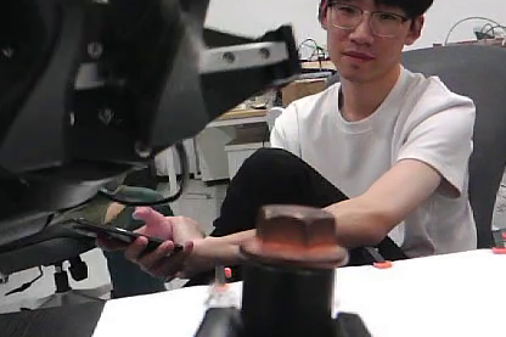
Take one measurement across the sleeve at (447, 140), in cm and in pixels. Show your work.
Physical size ≈ 10.2 cm
Edge pixels: (407, 125), (471, 149)
Apparent size = sqrt((471 - 407)^2 + (149 - 125)^2) = 68 px
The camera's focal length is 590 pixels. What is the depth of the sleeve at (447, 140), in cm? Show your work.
Depth = focal length * physical size / apparent size = 590 * 10.2 / 68 = 88.5 cm
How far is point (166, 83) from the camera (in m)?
0.162
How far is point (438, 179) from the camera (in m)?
0.874
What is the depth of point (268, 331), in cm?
10.5
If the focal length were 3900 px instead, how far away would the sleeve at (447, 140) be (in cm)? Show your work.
Depth = focal length * physical size / apparent size = 3900 * 10.2 / 68 = 585.0 cm
